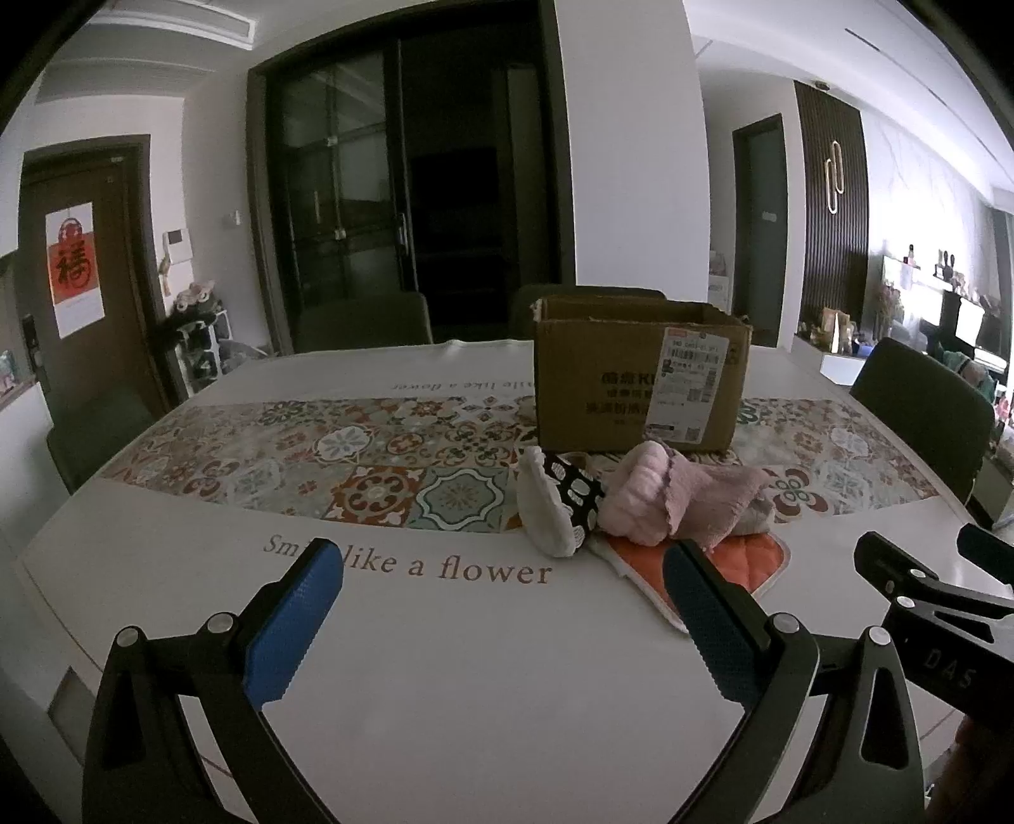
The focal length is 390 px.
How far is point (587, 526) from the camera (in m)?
0.30
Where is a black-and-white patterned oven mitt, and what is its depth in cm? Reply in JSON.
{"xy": [558, 496], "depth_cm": 29.7}
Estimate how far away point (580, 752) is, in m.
0.17
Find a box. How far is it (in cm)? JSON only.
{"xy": [596, 347], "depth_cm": 37.3}
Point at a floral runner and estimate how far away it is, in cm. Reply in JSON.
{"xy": [378, 461], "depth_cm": 45.3}
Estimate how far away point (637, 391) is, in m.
0.39
